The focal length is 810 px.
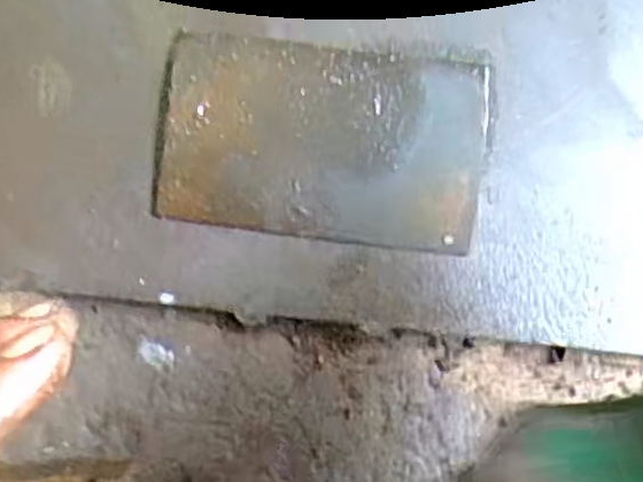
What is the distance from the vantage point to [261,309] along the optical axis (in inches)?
11.69

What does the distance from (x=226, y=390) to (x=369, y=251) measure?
2.99 inches

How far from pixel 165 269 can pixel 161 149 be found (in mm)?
44

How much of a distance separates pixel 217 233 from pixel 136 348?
0.182 ft

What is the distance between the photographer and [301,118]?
29.1 centimetres

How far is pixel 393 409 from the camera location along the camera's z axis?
0.310m

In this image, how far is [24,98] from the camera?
0.982 ft

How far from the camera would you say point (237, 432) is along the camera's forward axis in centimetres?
30.8

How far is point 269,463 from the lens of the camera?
1.007 feet

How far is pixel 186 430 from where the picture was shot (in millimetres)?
308

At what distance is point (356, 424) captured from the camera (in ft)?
1.016

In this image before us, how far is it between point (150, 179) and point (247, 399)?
0.091 metres

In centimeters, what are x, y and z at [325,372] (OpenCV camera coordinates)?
(0.2, 5.0, 30.9)

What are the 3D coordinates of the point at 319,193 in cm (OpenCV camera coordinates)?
(-0.1, -1.7, 29.4)

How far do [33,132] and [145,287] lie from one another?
0.072 m

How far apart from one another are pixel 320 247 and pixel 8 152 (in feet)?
0.399

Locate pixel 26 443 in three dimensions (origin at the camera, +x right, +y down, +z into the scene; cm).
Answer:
(-11.3, 7.8, 31.0)

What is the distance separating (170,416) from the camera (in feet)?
1.012
